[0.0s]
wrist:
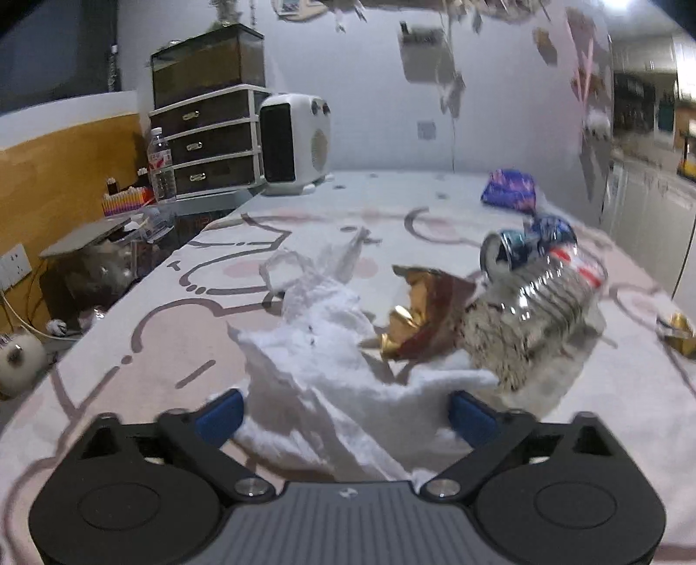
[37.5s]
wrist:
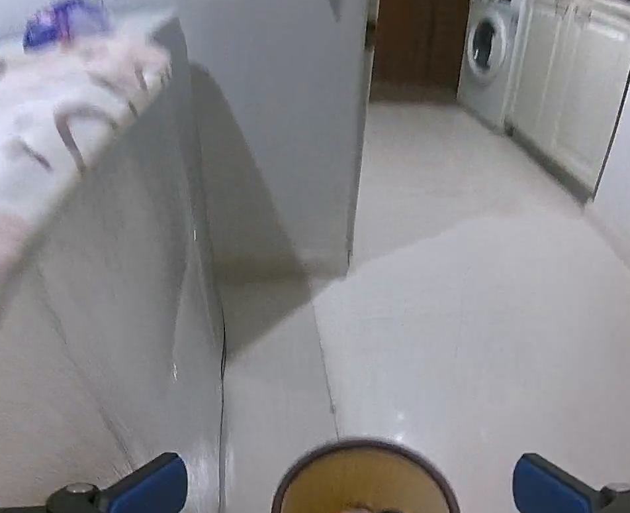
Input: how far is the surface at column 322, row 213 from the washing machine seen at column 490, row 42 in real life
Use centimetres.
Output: 190.2 centimeters
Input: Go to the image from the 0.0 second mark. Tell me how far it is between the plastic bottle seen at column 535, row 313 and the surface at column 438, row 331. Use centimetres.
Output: 6.9 centimeters
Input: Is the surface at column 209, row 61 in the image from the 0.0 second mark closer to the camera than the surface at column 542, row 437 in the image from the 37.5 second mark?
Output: yes
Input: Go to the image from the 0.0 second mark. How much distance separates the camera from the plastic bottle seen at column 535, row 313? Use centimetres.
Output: 17.3 centimeters
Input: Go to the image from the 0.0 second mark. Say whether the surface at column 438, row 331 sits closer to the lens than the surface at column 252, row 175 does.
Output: yes
